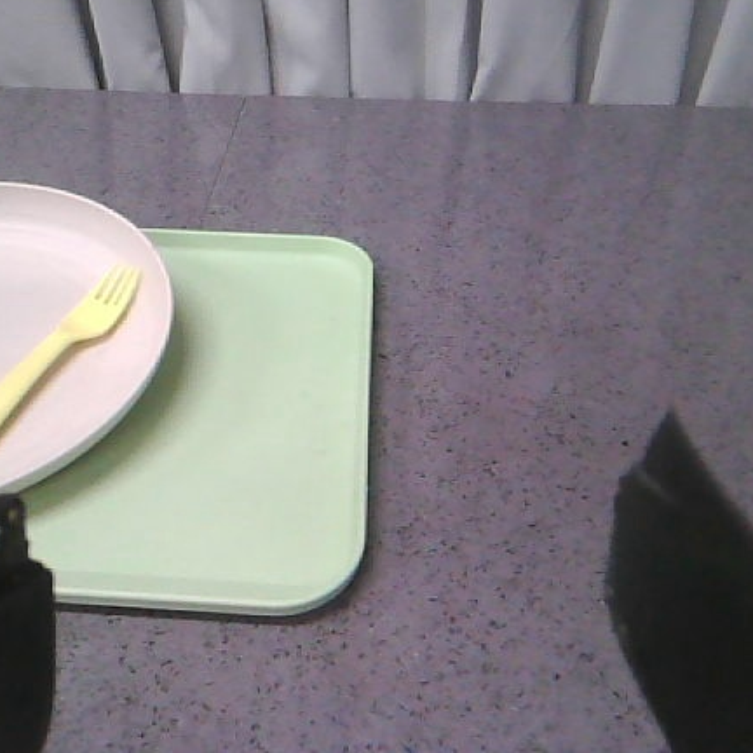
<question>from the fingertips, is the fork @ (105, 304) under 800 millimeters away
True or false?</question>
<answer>true</answer>
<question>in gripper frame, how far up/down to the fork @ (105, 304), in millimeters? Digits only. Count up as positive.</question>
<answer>-94</answer>
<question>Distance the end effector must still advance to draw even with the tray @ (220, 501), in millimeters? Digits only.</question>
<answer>223</answer>
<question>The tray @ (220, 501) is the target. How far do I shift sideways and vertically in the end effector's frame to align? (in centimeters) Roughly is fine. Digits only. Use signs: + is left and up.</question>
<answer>+4, -14</answer>
